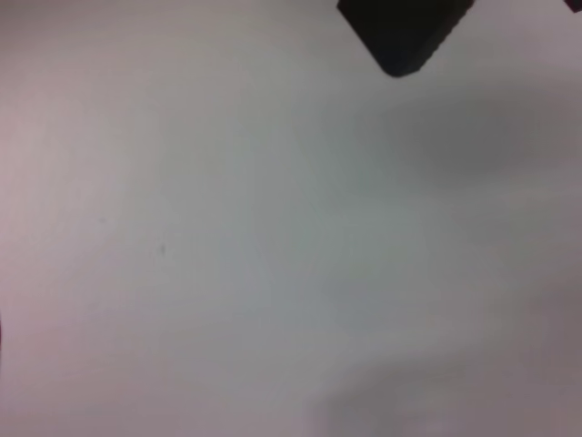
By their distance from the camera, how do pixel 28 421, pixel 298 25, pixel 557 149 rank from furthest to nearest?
pixel 298 25 > pixel 557 149 > pixel 28 421

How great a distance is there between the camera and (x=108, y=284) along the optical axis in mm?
236

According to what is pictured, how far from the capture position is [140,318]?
22.9 cm

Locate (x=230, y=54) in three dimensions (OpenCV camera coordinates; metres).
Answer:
(-0.034, -0.086, 0.287)

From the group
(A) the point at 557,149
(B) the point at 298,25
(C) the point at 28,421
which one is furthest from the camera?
(B) the point at 298,25

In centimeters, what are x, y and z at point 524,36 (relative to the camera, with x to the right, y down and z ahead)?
(11.3, -9.1, 27.6)

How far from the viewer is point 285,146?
26.0 centimetres

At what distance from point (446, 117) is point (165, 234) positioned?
5.52 inches

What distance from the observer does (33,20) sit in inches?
12.16

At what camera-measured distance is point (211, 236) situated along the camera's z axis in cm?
24.2

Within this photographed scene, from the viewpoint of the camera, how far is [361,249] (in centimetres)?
23.5

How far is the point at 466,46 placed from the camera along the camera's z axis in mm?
276

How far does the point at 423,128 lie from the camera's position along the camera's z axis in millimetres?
258

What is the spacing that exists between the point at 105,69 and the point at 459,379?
227mm

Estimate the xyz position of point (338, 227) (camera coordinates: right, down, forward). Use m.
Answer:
(0.019, 0.003, 0.240)

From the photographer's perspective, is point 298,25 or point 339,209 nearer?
point 339,209

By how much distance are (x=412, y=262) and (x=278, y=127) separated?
9.1cm

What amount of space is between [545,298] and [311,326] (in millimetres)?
93

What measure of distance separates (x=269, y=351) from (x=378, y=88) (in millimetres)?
137

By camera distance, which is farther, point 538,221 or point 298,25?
point 298,25

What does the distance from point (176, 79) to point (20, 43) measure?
0.310 ft

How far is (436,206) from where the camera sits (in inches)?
9.48
